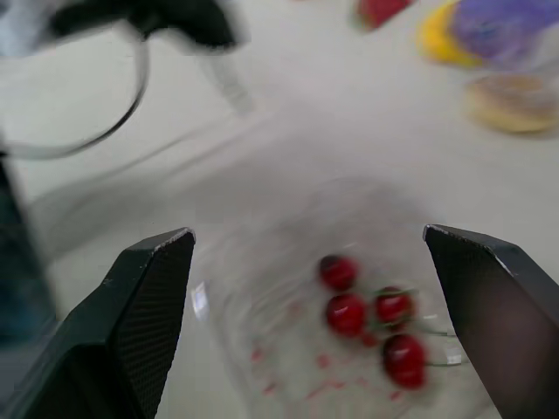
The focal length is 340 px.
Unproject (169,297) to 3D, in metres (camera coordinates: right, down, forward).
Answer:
(-0.026, 0.020, 0.079)

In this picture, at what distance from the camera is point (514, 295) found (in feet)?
0.211

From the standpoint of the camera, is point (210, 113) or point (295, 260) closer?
point (295, 260)

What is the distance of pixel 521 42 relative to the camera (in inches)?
15.87

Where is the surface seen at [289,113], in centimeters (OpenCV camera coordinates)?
(1.0, -12.0, 42.6)

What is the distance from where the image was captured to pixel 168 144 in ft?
1.326

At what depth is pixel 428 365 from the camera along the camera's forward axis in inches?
8.87

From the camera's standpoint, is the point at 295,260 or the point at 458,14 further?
the point at 458,14

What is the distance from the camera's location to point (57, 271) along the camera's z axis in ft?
0.999

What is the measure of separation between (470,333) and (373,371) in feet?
0.559

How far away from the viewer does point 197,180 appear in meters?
0.363

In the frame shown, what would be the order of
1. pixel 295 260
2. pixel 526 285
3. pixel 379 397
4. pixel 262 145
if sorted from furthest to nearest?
pixel 262 145 > pixel 295 260 > pixel 379 397 > pixel 526 285

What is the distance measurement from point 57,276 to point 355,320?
26.0 centimetres

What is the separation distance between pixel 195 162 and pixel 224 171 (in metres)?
0.038

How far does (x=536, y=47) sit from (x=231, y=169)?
1.329 feet

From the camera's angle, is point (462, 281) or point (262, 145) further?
point (262, 145)

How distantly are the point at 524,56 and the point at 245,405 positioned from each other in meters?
0.486

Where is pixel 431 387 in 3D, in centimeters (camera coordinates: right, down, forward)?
(9.6, 11.4, 21.7)

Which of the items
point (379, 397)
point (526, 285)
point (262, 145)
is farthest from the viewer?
point (262, 145)

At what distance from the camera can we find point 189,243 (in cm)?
10.0

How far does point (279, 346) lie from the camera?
24.4 cm

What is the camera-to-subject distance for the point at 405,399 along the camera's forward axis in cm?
21.6

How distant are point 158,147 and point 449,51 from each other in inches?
15.90
